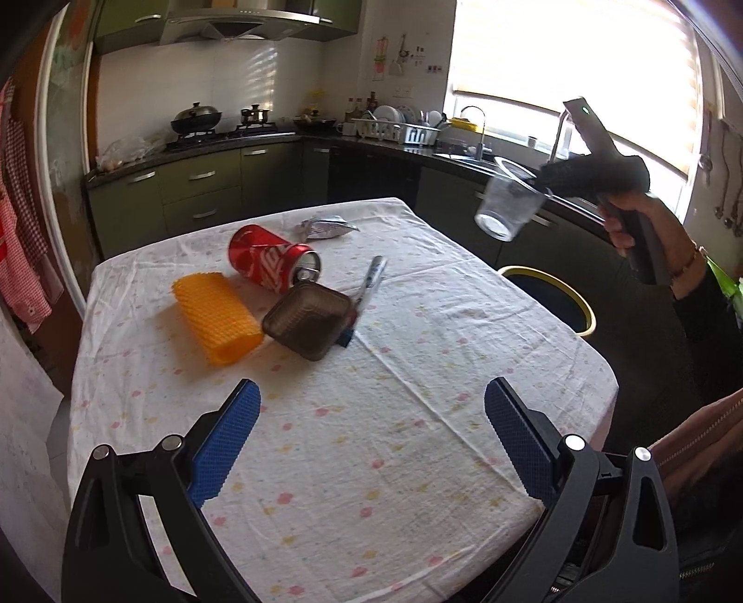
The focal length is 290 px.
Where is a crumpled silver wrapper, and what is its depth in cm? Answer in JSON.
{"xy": [324, 227], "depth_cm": 44.7}
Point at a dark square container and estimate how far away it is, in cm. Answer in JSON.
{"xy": [309, 327], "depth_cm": 25.5}
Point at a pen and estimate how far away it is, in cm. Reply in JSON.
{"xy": [369, 283], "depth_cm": 30.9}
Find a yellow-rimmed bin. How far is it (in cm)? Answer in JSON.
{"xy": [553, 297], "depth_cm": 55.0}
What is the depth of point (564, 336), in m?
0.317
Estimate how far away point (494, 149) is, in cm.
123.5
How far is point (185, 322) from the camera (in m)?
0.270
